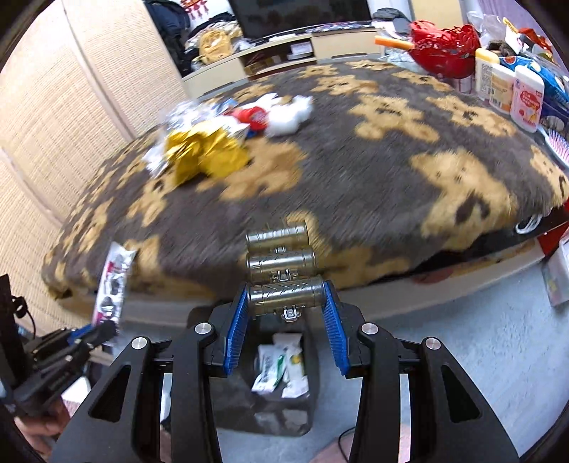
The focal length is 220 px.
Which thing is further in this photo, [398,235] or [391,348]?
[398,235]

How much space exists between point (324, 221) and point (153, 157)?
27.6cm

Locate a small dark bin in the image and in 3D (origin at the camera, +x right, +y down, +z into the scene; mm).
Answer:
[270, 385], at (-27, 315, 382)

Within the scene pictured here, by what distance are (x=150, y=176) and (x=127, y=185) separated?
0.074 meters

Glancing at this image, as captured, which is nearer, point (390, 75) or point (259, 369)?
point (390, 75)

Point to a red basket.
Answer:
[445, 46]

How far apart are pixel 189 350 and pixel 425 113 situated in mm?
306

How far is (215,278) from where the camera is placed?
186 millimetres

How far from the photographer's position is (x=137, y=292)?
0.238m

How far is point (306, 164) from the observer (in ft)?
0.616

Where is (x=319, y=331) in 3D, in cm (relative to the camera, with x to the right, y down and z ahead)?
(8.2, 21.7, 45.7)

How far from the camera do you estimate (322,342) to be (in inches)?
17.65

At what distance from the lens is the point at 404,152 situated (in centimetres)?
16.2

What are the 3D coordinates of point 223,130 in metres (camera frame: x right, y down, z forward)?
(-0.058, -0.099, 0.188)

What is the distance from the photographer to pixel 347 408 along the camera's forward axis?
343 mm

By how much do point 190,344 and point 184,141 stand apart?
205mm

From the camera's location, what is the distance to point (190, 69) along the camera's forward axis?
1.292 m

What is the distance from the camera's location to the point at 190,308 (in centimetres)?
35.4
